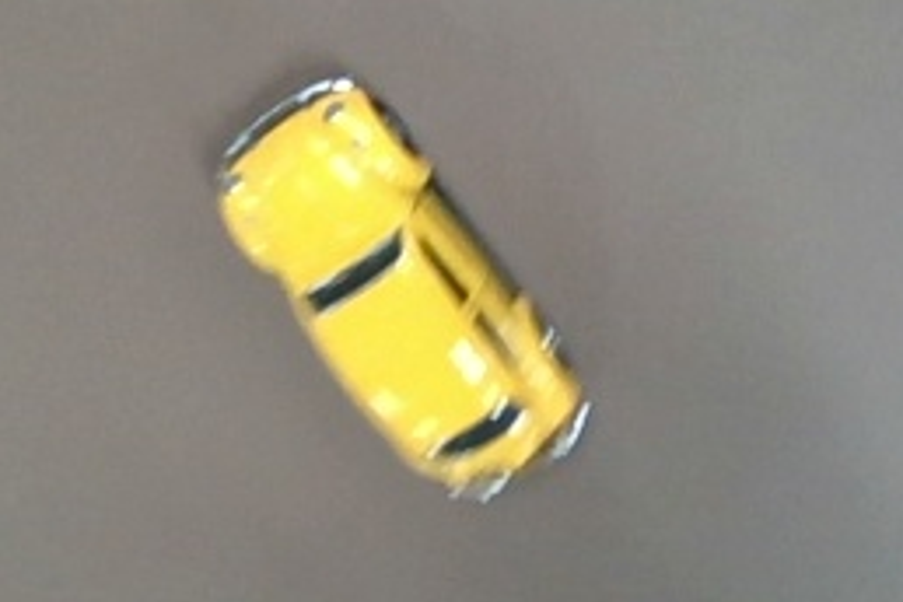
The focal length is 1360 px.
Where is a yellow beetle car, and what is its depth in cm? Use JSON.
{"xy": [334, 201], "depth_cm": 31.3}
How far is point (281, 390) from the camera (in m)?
0.36
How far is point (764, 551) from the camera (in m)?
0.35
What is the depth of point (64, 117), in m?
0.35
